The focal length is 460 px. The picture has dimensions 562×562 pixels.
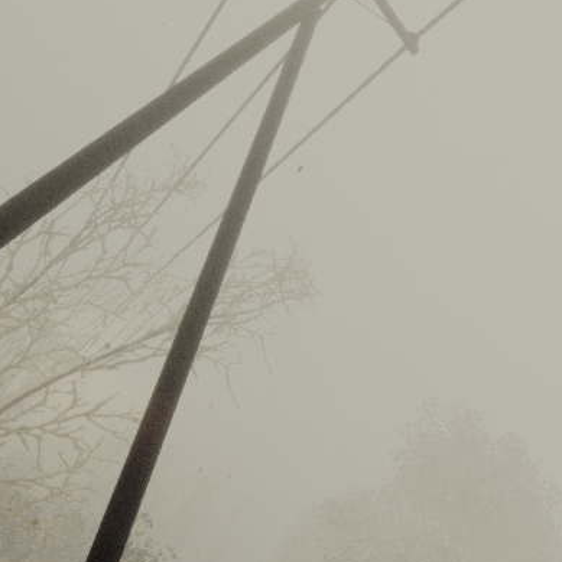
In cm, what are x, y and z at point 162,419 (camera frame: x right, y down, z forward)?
(-103, 126, 419)

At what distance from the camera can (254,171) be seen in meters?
5.43

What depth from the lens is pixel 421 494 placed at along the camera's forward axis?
80.2 ft

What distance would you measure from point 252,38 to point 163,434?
4.66m

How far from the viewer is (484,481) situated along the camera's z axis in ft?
73.9

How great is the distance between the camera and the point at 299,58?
20.6ft

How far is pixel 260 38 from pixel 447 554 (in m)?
23.0

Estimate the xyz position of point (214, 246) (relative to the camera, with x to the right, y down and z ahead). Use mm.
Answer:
(-652, -332, 4988)

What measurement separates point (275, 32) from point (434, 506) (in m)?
24.4

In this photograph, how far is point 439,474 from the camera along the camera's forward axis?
2312 centimetres

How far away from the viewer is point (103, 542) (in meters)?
3.72

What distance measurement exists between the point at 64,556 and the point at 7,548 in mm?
4457

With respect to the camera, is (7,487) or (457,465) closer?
(7,487)

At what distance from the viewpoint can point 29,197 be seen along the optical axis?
4.21 metres

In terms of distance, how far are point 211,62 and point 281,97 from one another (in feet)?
2.88

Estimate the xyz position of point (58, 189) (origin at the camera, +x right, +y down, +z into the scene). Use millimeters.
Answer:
(-1872, -750, 4348)

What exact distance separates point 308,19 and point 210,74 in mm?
1992
